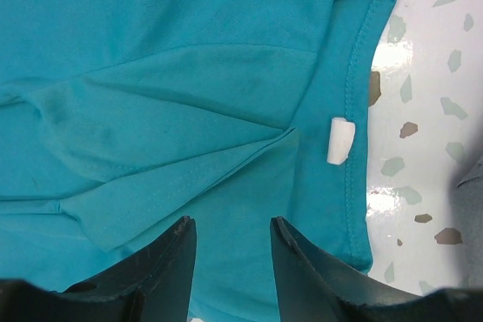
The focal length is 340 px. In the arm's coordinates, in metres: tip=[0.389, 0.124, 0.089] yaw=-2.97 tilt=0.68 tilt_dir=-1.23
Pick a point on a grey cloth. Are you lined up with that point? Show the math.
Grey cloth: pixel (480, 195)
Spot straight below the gripper: (247, 189)
Error right in the picture ≈ 0.130 m
Error up in the picture ≈ 0.004 m
Picture right, in the arm's axes = (cos(yaw), sin(yaw)) = (cos(-2.97), sin(-2.97)) = (-0.985, -0.171)
Picture up, in the arm's axes = (-sin(yaw), cos(yaw)) = (0.171, -0.985)
Move = error right × picture right + error up × picture up = 0.130 × (-0.985, -0.171) + 0.004 × (0.171, -0.985) = (-0.127, -0.026) m
Goal = tip + move = (0.389, 0.124) + (-0.127, -0.026) = (0.262, 0.098) m
Length of the move = √((-0.127)² + (-0.026)²) = 0.130 m
Lined up (within 0.02 m)? 0.130 ≥ 0.02, so no
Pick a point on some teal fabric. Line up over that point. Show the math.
Teal fabric: pixel (126, 101)
Spot straight below the gripper: (247, 189)
Error right in the picture ≈ -0.074 m
Error up in the picture ≈ 0.054 m
Picture right, in the arm's axes = (cos(yaw), sin(yaw)) = (cos(-2.97), sin(-2.97)) = (-0.985, -0.171)
Picture up, in the arm's axes = (-sin(yaw), cos(yaw)) = (0.171, -0.985)
Move = error right × picture right + error up × picture up = -0.074 × (-0.985, -0.171) + 0.054 × (0.171, -0.985) = (0.082, -0.041) m
Goal = tip + move = (0.389, 0.124) + (0.082, -0.041) = (0.471, 0.083) m
Length of the move = √(0.082² + (-0.041)²) = 0.092 m
Already lined up (within 0.02 m)? 0.092 ≥ 0.02, so no
